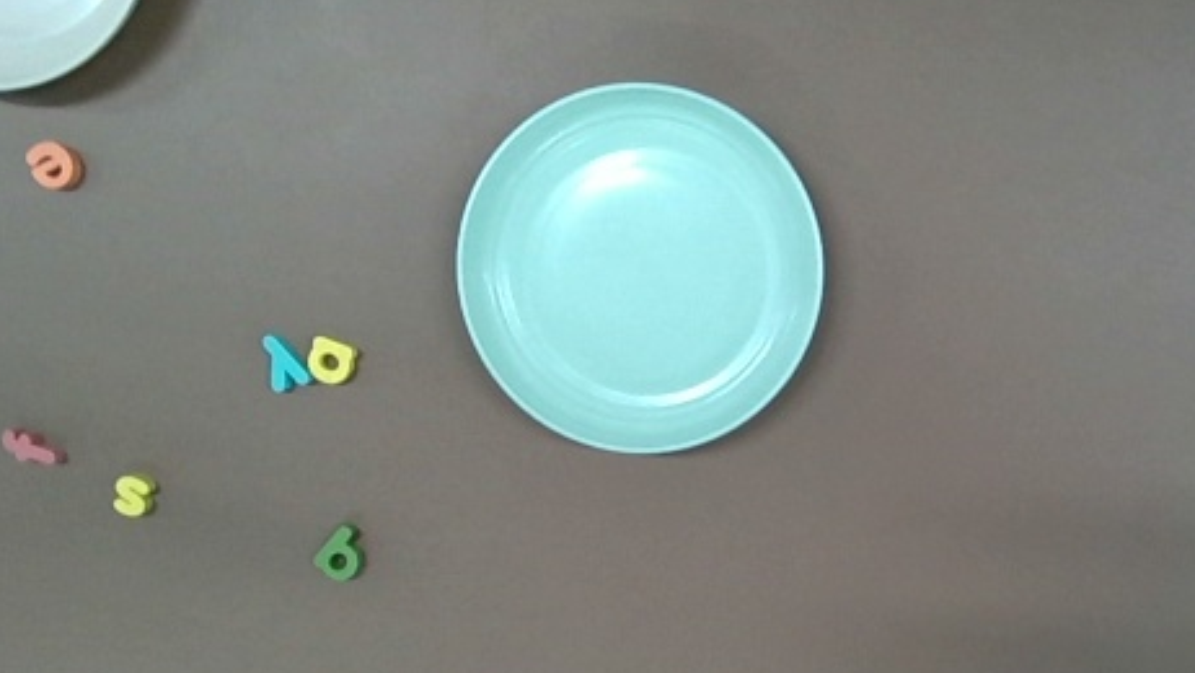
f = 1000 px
Edge to edge, how wide is the green plate?
19.9 centimeters

Can you tell how far the green plate is from the camera?
56.1 centimeters

